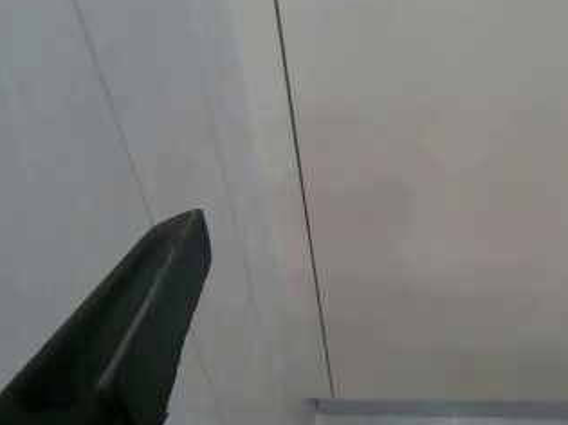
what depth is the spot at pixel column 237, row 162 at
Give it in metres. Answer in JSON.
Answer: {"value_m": 0.52}
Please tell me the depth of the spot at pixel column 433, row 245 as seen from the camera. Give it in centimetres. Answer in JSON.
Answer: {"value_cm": 64}
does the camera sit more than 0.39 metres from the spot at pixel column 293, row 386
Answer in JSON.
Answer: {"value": true}
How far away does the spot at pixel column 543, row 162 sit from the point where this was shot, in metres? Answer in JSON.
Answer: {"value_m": 0.56}
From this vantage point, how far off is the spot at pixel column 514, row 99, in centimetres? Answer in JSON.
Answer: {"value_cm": 53}
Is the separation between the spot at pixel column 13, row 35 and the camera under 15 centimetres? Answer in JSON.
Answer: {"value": false}
